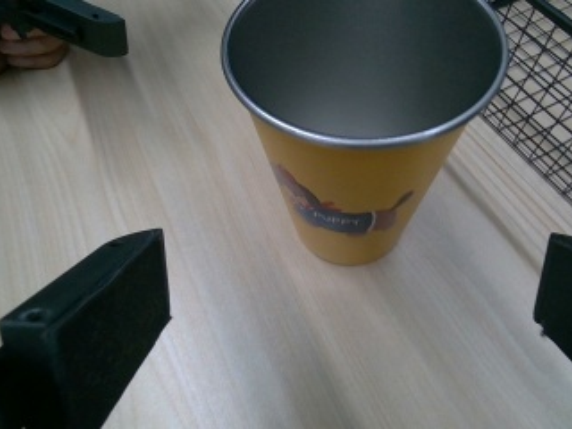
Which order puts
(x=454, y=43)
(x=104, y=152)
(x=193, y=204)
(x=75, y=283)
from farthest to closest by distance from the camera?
(x=104, y=152) → (x=193, y=204) → (x=454, y=43) → (x=75, y=283)

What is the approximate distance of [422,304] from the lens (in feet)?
0.607

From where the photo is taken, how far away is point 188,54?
0.290m

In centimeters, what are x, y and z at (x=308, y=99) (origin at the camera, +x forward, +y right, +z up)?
(17.2, 1.0, 5.1)

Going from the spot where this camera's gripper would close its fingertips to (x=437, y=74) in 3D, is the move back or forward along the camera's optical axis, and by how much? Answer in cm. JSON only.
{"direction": "forward", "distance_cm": 3.0}

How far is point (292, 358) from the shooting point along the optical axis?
7.10 inches

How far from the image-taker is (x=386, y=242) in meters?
0.177

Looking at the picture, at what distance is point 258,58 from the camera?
14.2cm

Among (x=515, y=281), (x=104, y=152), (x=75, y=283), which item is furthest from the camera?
(x=104, y=152)

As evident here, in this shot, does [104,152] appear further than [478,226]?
Yes

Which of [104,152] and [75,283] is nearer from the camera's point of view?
[75,283]

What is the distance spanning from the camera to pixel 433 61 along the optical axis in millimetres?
141

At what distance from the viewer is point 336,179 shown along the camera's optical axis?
11.7 cm

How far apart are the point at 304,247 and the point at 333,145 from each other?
11.4 cm

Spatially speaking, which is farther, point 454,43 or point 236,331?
point 236,331

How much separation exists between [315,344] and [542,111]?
201mm

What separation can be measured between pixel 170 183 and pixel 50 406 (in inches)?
7.27

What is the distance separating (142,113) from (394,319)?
0.206 meters

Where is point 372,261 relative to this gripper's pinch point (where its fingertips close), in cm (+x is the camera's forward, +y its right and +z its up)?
(8.5, 2.8, -1.6)

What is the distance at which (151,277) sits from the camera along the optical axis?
0.081 metres

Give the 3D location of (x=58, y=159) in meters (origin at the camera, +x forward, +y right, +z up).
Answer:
(0.252, -0.142, 0.034)

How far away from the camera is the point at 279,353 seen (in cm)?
18.2

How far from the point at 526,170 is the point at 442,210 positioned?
5.8 centimetres

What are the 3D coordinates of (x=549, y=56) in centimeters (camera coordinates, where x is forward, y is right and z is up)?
(25.5, 18.2, 11.0)

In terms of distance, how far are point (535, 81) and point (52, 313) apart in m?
0.289

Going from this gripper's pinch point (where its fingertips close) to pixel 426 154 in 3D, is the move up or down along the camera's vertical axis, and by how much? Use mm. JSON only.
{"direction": "up", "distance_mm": 26}

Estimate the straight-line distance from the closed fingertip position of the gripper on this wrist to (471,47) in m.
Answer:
0.079
